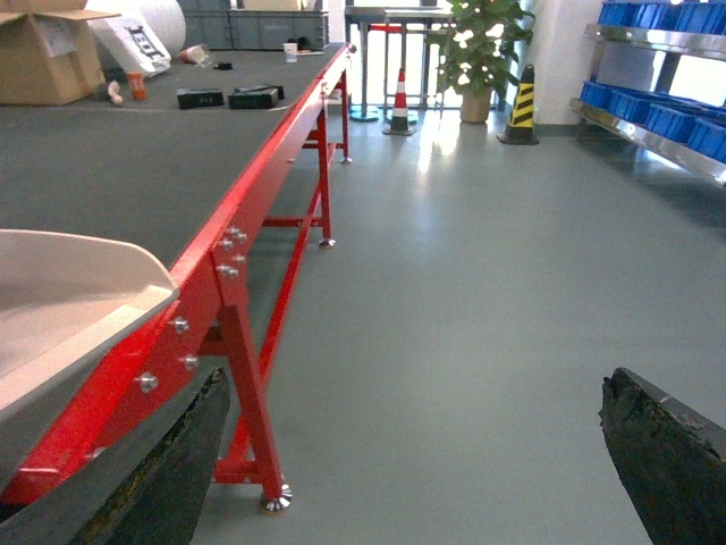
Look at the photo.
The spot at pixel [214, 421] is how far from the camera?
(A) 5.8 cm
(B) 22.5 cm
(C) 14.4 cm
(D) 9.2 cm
(D) 9.2 cm
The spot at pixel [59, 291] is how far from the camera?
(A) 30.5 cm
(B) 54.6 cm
(A) 30.5 cm
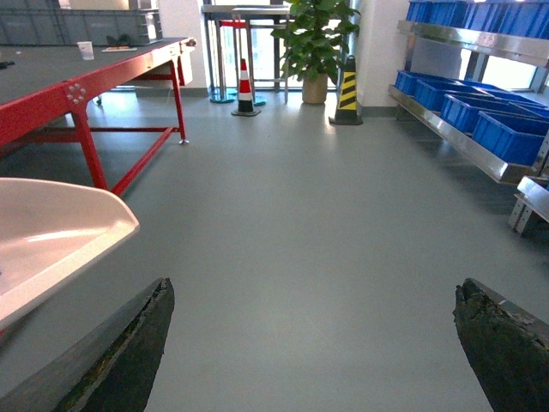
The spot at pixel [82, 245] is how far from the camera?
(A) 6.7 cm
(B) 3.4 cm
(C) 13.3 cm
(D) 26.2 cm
(D) 26.2 cm
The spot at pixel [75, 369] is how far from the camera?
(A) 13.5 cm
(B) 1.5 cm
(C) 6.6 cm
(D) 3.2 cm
(C) 6.6 cm
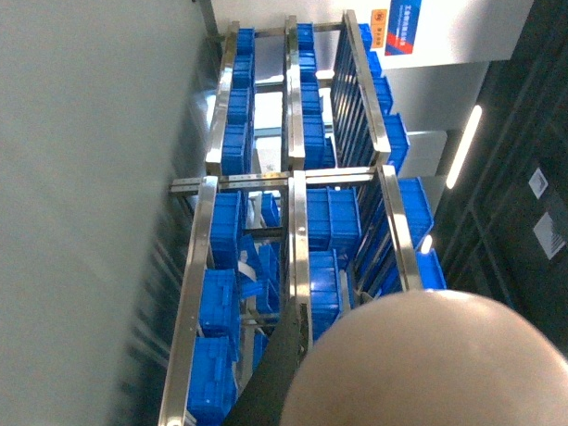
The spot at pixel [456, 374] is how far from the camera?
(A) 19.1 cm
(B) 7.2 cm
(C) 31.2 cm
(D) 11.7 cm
(B) 7.2 cm
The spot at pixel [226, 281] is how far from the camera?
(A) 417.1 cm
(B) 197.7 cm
(B) 197.7 cm
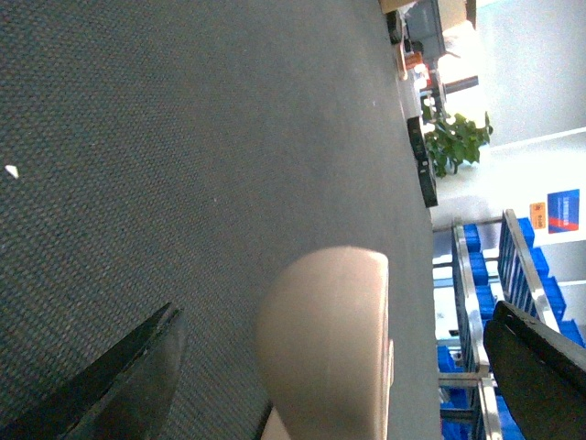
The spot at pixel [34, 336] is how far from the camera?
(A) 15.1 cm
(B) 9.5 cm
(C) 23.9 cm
(B) 9.5 cm
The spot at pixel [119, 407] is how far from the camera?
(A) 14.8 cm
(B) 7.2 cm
(B) 7.2 cm
